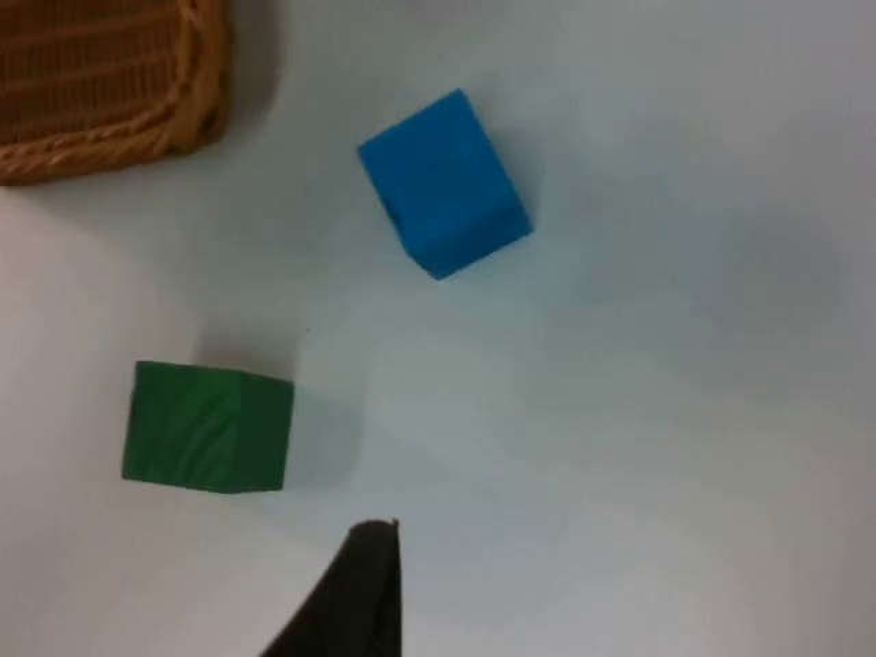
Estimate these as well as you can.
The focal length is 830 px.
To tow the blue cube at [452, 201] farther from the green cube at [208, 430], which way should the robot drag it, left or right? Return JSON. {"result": "right"}
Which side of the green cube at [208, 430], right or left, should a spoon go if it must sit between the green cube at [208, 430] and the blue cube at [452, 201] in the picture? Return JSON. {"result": "right"}
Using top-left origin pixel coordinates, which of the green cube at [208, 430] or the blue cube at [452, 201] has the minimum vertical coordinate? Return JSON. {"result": "the blue cube"}
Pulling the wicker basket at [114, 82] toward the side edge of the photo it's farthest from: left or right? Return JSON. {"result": "right"}
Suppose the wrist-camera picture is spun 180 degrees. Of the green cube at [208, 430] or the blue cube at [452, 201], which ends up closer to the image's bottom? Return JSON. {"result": "the blue cube"}
